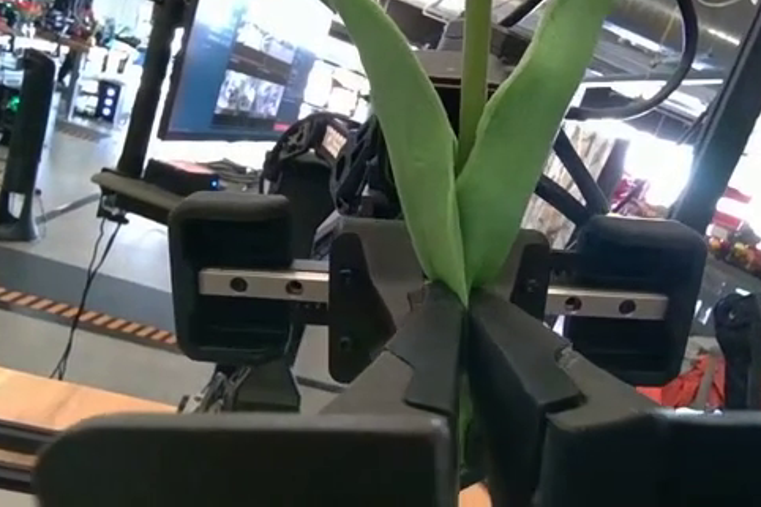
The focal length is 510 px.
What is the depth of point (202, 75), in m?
1.009
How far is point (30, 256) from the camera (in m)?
2.566
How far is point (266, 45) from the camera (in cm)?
122.1
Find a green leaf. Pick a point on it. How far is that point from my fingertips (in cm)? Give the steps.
Where the fingertips would meet: pixel (460, 317), depth ≈ 11.0 cm
Green leaf: pixel (529, 103), depth ≈ 10.5 cm
Forward = object depth - fingertip depth = 10.5 - 11.0 = -0.5 cm
Right of the fingertips ≈ 1.4 cm
Down from the fingertips ≈ -4.5 cm
Straight-line distance = √(forward² + right² + down²) = √((-0.5)² + 1.4² + (-4.5)²) = 4.7 cm
